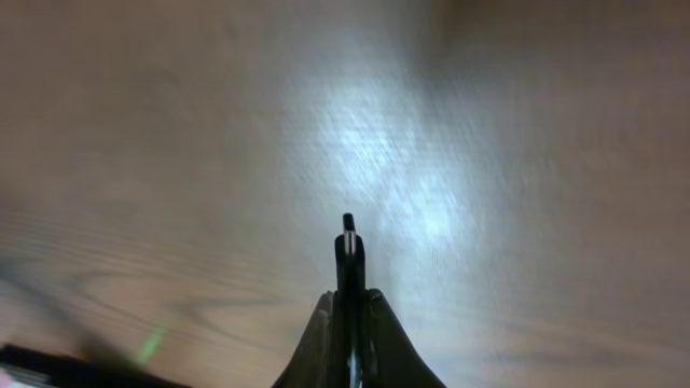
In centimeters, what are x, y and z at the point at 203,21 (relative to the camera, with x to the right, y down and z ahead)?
(-5.1, -6.3, 12.8)

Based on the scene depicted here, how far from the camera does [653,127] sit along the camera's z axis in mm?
112

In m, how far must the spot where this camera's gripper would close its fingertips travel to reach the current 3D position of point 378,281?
0.099

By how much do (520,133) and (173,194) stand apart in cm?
17.0

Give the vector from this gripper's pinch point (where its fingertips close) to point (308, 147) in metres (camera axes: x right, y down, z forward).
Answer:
(-0.014, -0.054, 0.055)

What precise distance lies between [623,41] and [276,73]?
112mm

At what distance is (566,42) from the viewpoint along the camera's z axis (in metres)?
0.104

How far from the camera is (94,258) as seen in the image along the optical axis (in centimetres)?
25.3

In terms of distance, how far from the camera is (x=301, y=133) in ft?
0.480

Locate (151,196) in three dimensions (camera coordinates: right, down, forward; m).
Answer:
(-0.107, 0.002, 0.195)

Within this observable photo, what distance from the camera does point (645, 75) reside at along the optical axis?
0.343 ft

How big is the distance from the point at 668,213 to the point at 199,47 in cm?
18.7

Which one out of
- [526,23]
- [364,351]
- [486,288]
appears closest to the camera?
[364,351]

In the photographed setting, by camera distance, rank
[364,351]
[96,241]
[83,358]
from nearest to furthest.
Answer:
[364,351]
[96,241]
[83,358]

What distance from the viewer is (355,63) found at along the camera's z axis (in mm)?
124

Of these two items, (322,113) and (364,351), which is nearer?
(364,351)

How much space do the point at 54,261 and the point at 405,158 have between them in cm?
29.2

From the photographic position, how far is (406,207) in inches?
6.13

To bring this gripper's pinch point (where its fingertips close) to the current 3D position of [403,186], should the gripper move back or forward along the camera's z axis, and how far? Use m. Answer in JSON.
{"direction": "forward", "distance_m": 0.055}

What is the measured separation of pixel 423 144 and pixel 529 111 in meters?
0.038

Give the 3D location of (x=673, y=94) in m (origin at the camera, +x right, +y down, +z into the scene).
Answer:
(0.101, -0.030, 0.106)

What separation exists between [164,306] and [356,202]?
0.201 metres

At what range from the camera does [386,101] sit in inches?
5.09

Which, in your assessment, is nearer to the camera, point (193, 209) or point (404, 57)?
point (404, 57)

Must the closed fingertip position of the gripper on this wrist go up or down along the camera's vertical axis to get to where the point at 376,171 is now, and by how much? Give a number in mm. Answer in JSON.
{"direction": "up", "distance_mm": 44}

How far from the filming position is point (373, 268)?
185 mm
